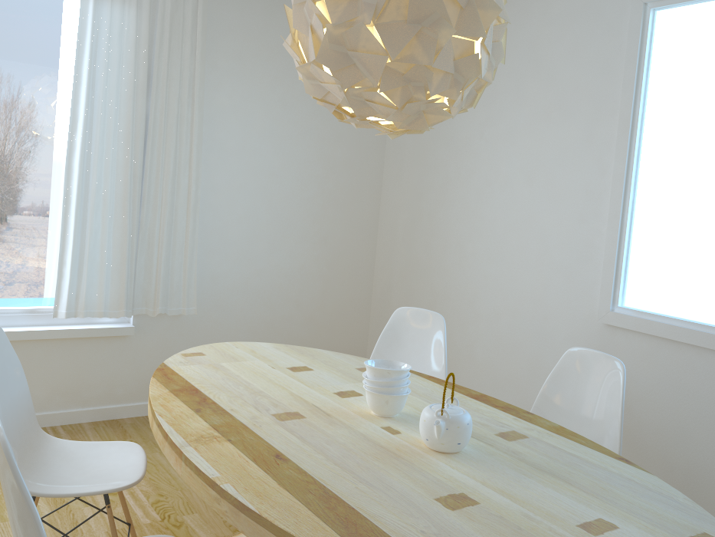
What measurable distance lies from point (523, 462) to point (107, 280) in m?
2.59

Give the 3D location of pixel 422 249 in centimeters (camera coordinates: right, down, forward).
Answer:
(43, -12, 444)

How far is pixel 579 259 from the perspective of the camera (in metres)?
3.45

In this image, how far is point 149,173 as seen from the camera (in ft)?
12.3

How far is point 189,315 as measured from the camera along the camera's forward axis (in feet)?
13.5

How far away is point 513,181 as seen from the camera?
381 centimetres

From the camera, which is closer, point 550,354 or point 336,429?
point 336,429

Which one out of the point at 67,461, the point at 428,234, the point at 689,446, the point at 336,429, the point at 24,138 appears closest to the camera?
the point at 336,429

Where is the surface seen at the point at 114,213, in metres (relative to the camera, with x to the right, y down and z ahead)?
(-1.33, -0.30, 3.68)

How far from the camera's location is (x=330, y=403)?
2229mm

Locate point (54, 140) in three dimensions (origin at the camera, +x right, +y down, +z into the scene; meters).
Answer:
(-1.64, -0.70, 3.62)

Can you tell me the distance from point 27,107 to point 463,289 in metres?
2.65

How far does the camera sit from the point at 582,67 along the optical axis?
3427 millimetres

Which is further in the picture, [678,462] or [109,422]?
[109,422]

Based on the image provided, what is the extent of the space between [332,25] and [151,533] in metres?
2.12

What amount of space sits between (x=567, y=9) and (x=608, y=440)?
7.32 feet

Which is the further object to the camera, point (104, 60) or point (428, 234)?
point (428, 234)

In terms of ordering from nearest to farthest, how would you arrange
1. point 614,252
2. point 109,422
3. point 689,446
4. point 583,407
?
point 583,407 < point 689,446 < point 614,252 < point 109,422

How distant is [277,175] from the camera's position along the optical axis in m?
4.32

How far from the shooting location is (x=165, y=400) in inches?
83.2

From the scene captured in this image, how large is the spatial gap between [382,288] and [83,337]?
2.00 meters

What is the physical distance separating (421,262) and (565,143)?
1.30m

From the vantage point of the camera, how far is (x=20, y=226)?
3.59 meters
